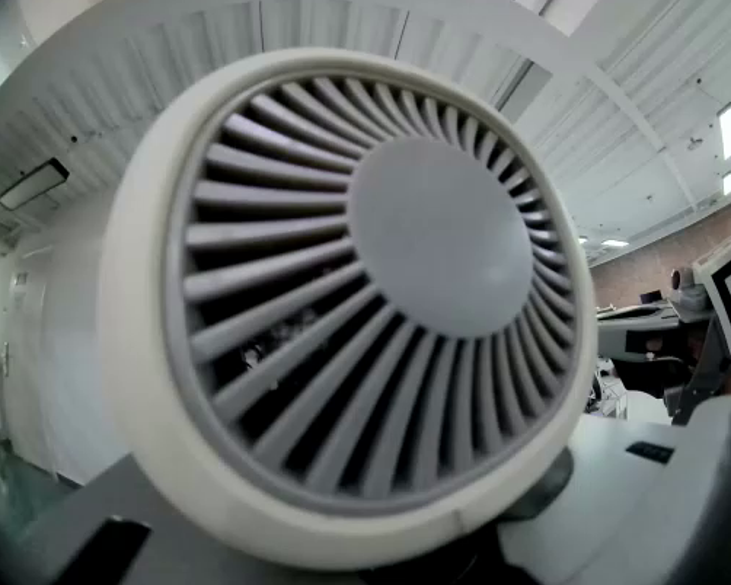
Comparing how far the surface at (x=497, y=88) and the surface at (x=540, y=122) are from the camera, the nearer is the surface at (x=497, y=88).
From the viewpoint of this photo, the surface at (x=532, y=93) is 86.1 centimeters away.
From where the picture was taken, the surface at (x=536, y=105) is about 93.7 centimeters away.
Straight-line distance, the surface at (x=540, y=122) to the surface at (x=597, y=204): 206.2 centimeters.
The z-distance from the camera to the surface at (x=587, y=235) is 267.0 centimeters.
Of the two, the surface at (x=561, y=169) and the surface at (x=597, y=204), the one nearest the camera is the surface at (x=561, y=169).
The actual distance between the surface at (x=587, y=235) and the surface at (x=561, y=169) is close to 236.9 centimeters.
